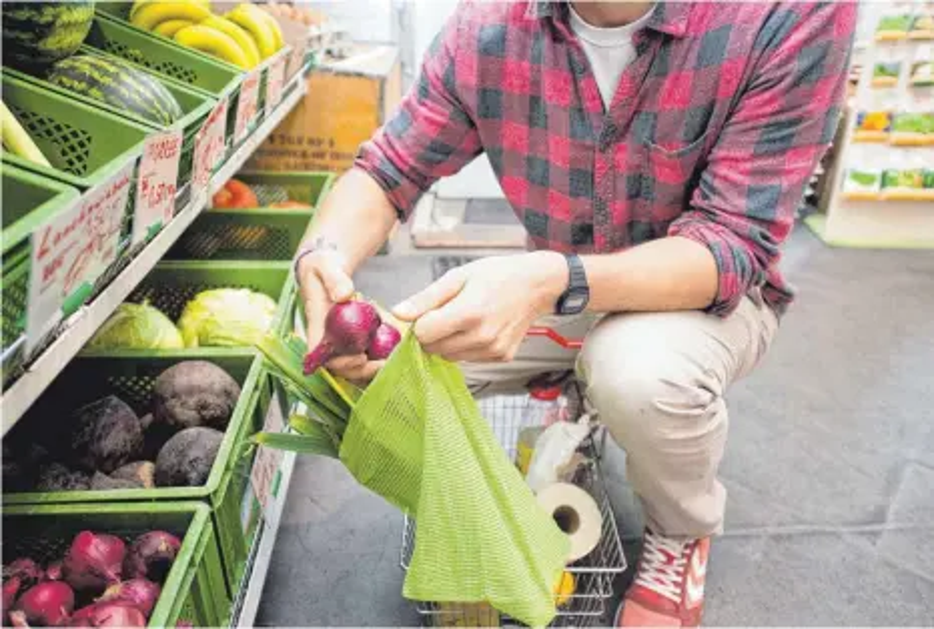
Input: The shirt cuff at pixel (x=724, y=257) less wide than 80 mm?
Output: no
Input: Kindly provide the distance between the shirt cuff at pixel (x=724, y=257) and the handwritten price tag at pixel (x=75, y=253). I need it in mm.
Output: 919 mm or so.
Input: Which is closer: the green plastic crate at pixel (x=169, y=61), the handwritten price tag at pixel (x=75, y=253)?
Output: The handwritten price tag is nearer.
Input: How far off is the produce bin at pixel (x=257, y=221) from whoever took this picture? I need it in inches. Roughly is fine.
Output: Estimated at 105 in.
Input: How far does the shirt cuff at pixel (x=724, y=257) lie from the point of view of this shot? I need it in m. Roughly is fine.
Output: 1.80 m or so.
